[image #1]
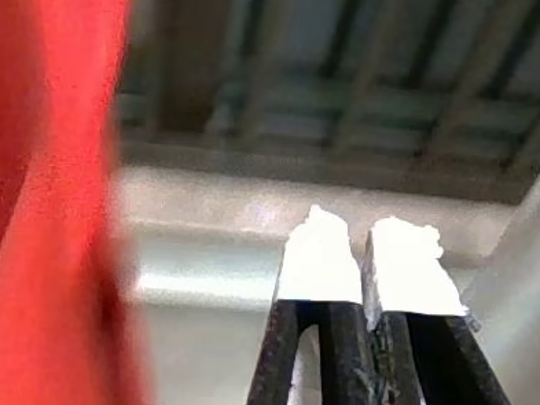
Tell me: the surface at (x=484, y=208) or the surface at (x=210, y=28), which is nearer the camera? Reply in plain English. The nearer one is the surface at (x=210, y=28).
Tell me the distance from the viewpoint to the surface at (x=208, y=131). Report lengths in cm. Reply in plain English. I'd estimate 110.2 cm.
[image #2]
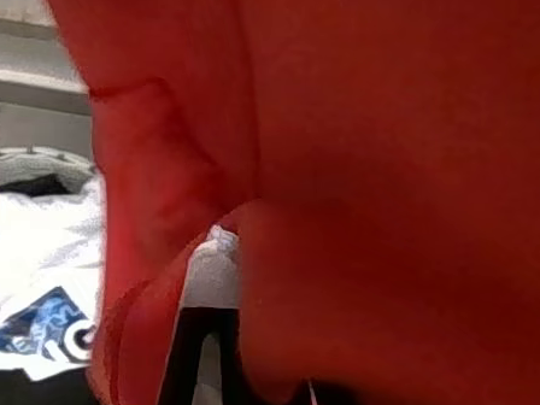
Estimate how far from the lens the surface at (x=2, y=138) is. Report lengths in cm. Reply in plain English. 112.8 cm or so.
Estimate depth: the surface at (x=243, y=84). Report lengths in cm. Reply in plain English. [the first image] It's about 105.1 cm away.
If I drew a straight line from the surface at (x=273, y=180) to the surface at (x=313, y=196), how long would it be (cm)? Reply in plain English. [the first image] I'd say 5.7 cm.
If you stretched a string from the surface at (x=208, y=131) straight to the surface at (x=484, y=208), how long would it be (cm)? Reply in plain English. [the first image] I get 37.1 cm.
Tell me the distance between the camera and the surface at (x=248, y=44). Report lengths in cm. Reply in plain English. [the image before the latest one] It's roughly 101.8 cm from the lens.
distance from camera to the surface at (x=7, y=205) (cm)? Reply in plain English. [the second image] About 82.2 cm from the camera.
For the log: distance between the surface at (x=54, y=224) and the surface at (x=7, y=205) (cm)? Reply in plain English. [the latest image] I get 6.2 cm.
